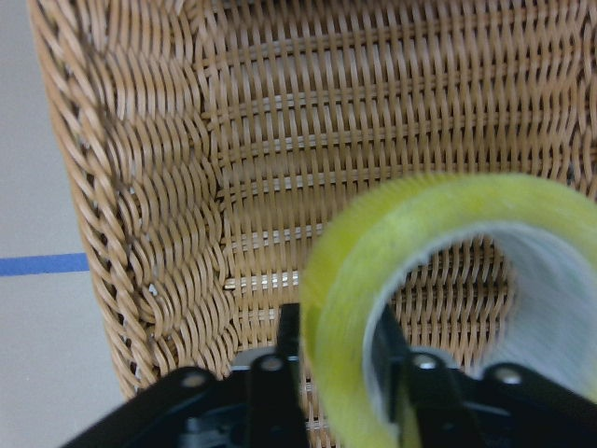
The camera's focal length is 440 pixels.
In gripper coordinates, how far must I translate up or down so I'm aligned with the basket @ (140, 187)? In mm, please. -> up: 49 mm
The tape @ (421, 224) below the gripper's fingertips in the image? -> no
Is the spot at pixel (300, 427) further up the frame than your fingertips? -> no
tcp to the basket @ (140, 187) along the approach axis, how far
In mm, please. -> approx. 23 mm
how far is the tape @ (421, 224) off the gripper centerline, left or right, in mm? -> right: 23 mm
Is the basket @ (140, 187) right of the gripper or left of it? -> left
